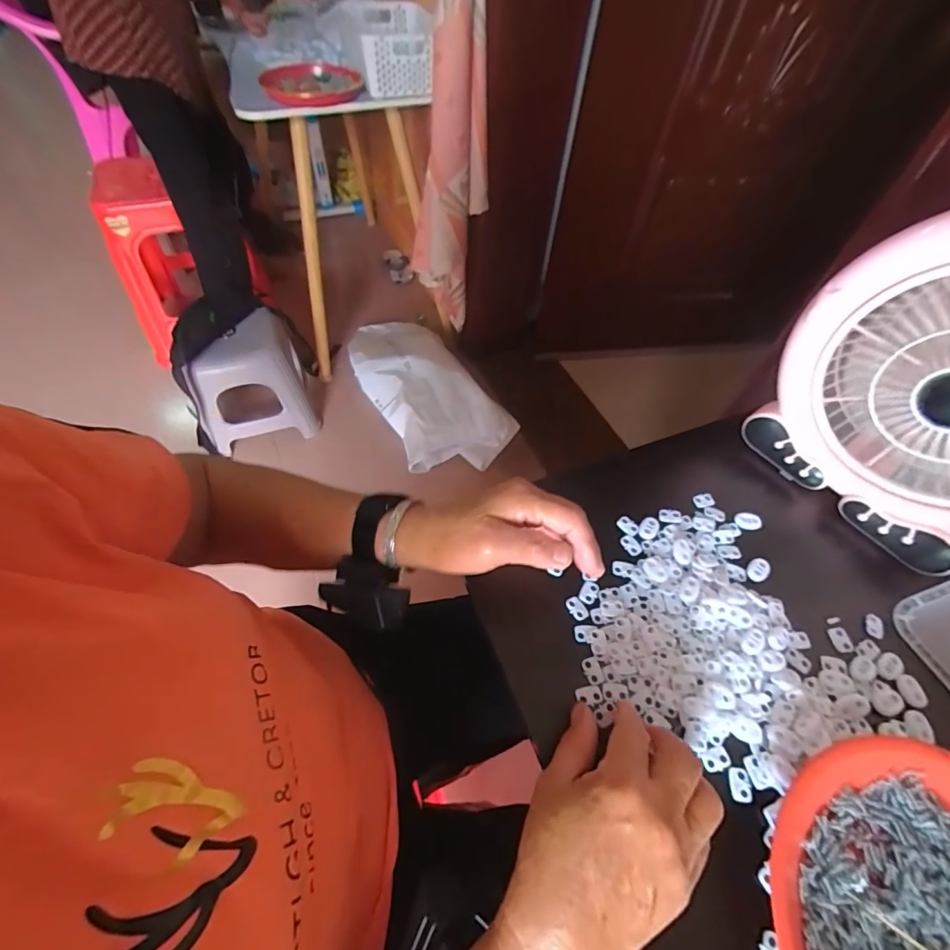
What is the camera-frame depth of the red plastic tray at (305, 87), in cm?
97.6
